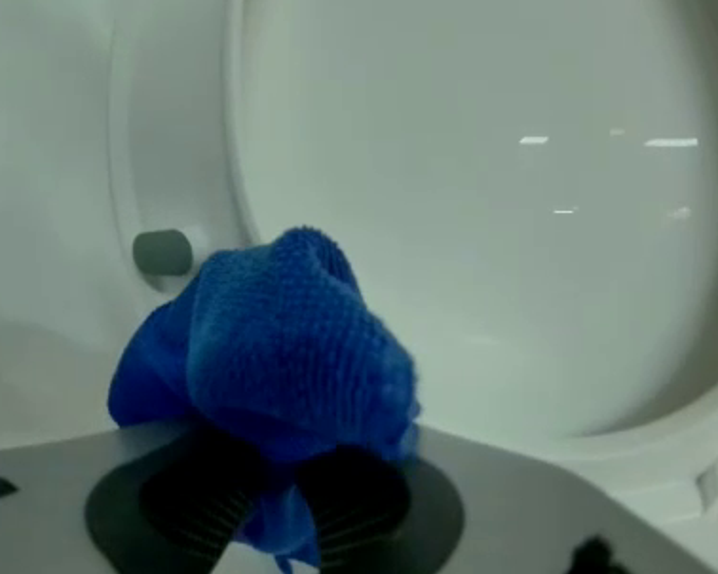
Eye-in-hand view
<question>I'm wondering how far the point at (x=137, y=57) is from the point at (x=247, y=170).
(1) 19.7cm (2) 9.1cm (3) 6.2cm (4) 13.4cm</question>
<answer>2</answer>
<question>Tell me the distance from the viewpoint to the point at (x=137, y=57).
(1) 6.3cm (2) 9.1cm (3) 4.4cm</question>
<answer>2</answer>
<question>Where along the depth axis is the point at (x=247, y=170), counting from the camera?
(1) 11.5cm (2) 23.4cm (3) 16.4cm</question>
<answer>1</answer>
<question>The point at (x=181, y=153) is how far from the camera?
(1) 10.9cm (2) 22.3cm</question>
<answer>1</answer>
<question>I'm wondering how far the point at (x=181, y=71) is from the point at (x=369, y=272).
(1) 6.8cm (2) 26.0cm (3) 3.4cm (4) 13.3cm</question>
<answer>4</answer>
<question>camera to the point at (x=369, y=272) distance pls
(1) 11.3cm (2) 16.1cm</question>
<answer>1</answer>
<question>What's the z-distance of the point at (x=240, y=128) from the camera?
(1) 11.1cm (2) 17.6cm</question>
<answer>1</answer>
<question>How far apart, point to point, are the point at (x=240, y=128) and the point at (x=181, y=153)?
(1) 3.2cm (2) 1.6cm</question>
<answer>1</answer>
